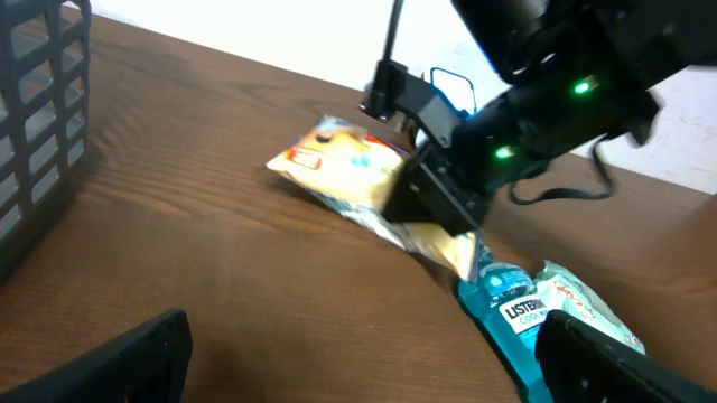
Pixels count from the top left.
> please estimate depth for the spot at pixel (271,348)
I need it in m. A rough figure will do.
0.24 m
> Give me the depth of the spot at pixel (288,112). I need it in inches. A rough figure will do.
19 in
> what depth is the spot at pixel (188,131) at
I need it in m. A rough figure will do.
0.38 m
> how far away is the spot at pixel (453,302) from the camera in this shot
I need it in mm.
326 mm
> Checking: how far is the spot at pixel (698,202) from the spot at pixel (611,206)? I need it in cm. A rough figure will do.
37 cm
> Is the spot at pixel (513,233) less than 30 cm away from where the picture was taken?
no
